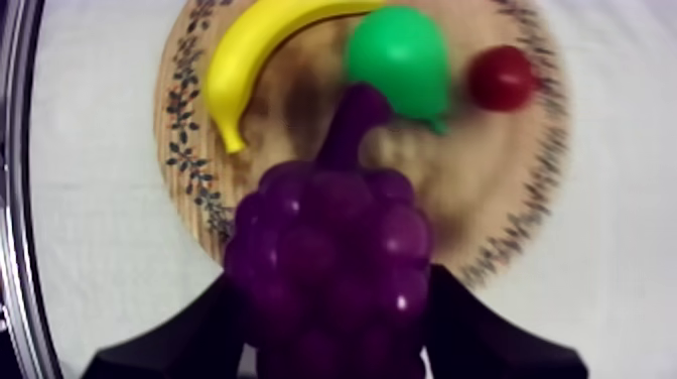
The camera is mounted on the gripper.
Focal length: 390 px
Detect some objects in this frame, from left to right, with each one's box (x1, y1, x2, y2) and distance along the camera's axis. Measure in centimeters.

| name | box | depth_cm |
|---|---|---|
| round wooden board | [154, 0, 569, 287] | 26.7 |
| yellow banana | [205, 0, 386, 153] | 22.2 |
| green balloon | [345, 6, 450, 133] | 20.7 |
| red ball | [467, 45, 536, 112] | 23.1 |

